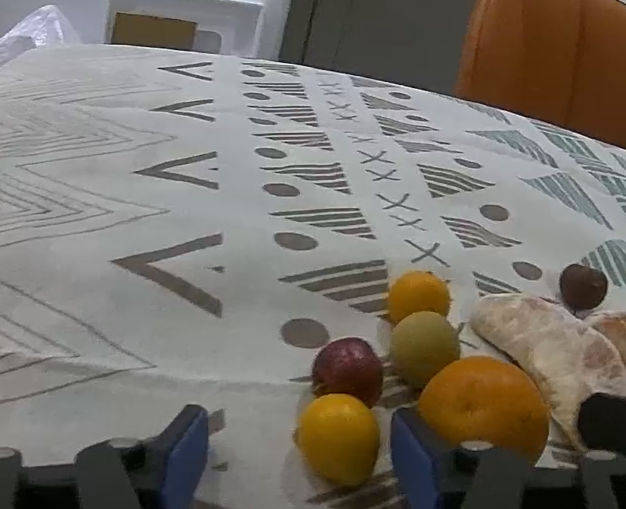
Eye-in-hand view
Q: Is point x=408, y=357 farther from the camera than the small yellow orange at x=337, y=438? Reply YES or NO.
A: YES
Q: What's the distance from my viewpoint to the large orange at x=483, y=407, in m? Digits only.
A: 0.155
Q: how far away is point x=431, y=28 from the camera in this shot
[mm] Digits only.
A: 1617
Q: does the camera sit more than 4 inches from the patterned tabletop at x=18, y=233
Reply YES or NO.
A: YES
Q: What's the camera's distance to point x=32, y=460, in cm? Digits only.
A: 13.9
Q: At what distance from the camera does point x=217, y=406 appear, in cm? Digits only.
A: 17.4
